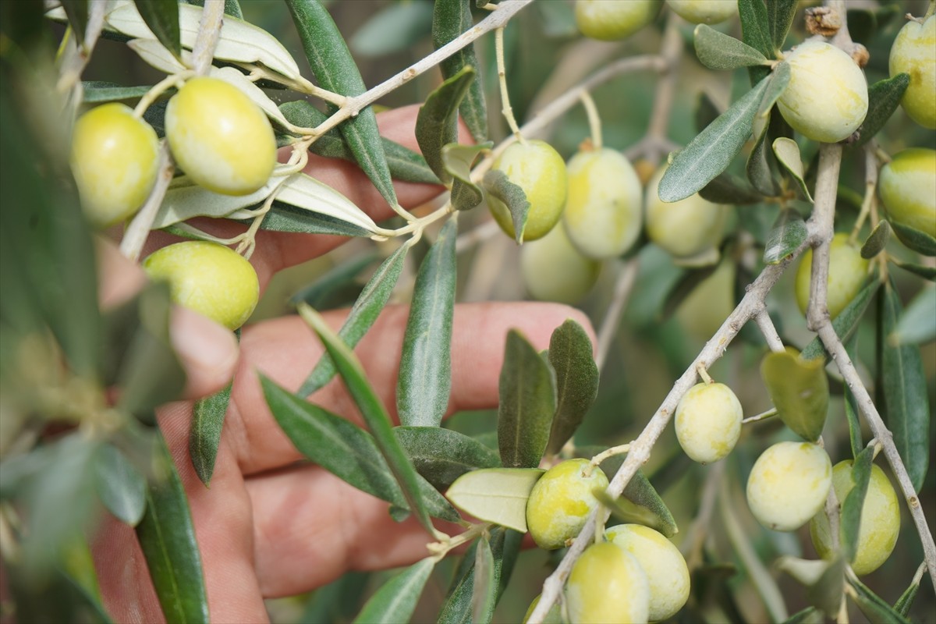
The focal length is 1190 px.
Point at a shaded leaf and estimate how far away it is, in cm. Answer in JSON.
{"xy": [345, 449], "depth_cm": 24.6}
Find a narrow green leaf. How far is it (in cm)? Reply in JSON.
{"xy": [371, 413], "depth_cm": 22.7}
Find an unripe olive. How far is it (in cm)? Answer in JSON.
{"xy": [113, 163], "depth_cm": 22.0}
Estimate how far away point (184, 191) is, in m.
0.253
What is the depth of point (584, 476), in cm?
24.8
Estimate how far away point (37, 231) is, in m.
0.199
